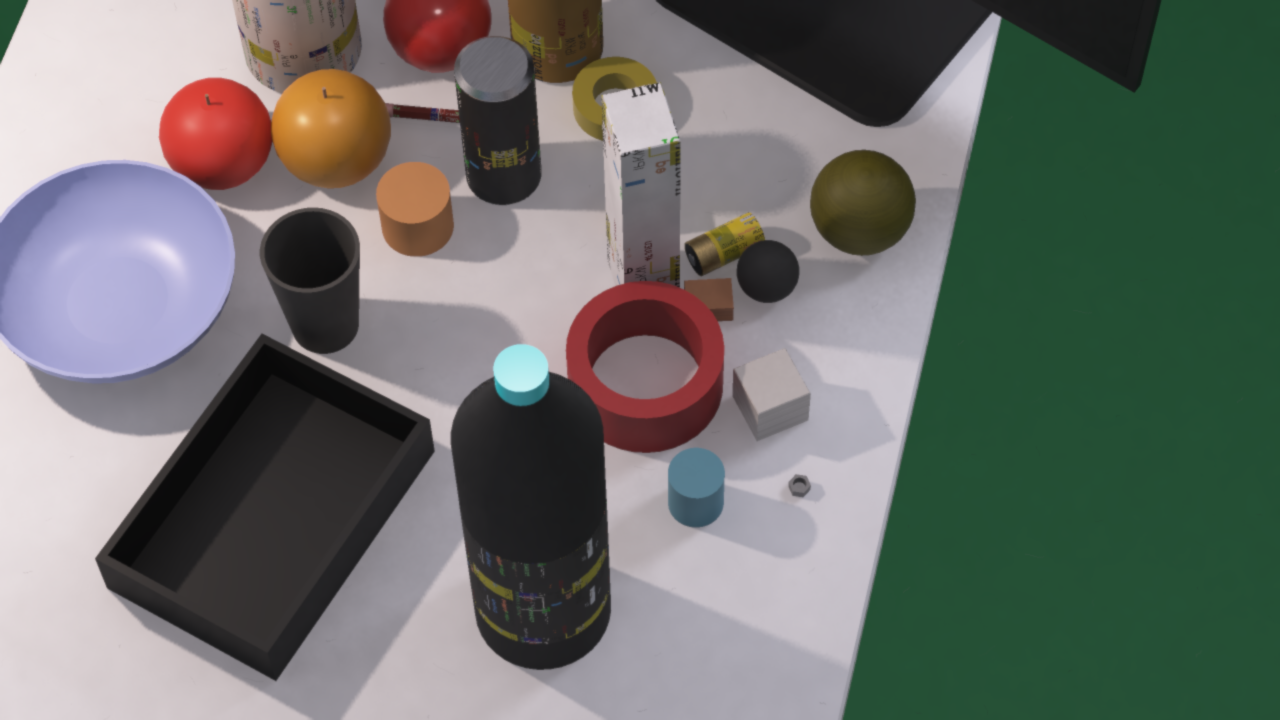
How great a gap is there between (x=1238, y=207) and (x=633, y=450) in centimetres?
133.9

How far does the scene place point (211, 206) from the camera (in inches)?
76.18

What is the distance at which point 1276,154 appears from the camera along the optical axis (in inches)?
120.98

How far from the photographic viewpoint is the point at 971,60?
6.708ft

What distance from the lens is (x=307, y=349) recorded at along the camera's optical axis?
1.93 m

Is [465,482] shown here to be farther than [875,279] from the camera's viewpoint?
No

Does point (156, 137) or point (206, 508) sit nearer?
point (206, 508)

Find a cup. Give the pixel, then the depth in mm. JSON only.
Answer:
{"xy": [315, 263], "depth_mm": 1916}

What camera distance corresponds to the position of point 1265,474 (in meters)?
2.88

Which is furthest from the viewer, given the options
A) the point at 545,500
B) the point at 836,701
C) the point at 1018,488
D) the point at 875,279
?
the point at 1018,488

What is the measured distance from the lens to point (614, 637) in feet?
5.98

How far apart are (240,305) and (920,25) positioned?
0.53 m

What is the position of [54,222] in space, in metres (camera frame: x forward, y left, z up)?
(1.959, 0.403, 0.095)

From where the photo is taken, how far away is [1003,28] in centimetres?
316.0

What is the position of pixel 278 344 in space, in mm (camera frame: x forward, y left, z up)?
(1881, 239, 10)

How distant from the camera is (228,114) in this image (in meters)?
1.94

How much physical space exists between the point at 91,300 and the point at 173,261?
0.203 ft

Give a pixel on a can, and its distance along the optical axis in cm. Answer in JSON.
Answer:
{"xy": [498, 119], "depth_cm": 189.1}

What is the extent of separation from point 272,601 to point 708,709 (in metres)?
0.29
